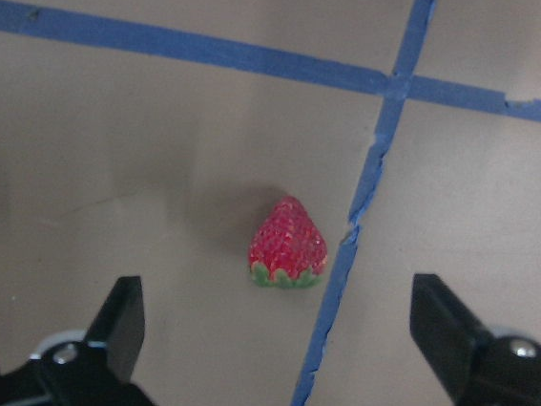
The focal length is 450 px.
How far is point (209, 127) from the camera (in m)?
0.169
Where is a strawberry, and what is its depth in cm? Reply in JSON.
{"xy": [287, 252], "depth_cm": 16.7}
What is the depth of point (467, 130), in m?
0.198
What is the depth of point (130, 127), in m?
0.162
